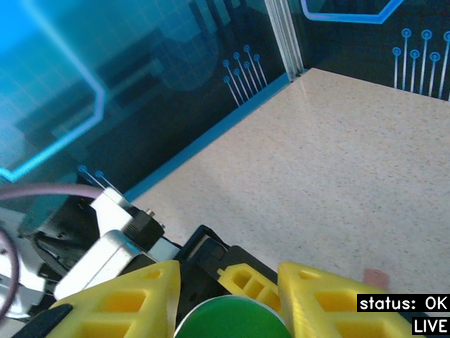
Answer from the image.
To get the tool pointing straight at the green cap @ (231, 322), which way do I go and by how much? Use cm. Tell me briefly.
About 0.0 cm to the right and 0.4 cm down.
